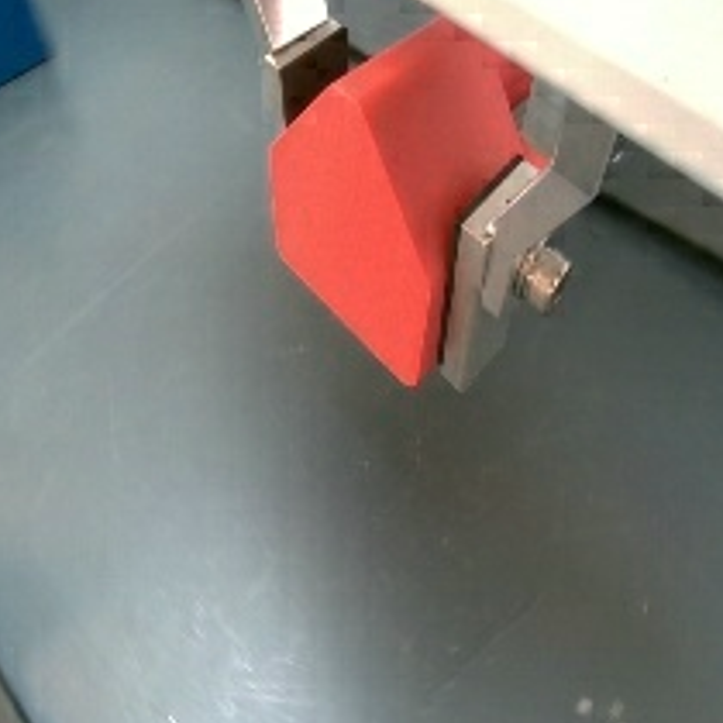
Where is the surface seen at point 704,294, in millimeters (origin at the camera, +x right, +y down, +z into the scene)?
(140, -21, 219)

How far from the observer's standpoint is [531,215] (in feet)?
0.348

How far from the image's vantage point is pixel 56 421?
0.609 ft

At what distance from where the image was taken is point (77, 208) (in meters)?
0.240

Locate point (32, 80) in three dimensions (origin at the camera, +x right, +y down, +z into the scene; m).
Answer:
(-0.178, -0.114, 0.290)

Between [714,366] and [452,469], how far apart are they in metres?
0.108

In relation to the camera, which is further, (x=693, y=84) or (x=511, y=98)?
(x=511, y=98)

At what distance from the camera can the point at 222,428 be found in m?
0.185

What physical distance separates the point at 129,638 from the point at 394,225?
115mm

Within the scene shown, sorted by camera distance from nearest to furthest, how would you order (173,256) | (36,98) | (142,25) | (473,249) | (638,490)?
(473,249) < (638,490) < (173,256) < (36,98) < (142,25)

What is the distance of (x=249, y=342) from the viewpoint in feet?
0.668

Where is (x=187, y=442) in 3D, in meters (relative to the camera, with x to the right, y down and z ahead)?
(-0.059, 0.021, 0.182)

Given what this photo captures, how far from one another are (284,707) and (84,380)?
4.53 inches

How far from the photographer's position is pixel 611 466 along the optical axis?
0.180 meters

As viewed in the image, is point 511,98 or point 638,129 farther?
point 511,98

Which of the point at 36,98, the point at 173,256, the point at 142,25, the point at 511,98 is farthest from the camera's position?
the point at 142,25

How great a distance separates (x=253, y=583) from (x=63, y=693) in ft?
0.178

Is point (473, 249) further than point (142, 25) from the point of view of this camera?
No

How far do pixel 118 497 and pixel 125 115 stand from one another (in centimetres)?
16.9

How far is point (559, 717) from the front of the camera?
143 millimetres

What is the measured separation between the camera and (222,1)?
1.099ft

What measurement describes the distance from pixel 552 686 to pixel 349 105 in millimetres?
125

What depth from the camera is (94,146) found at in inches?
10.32
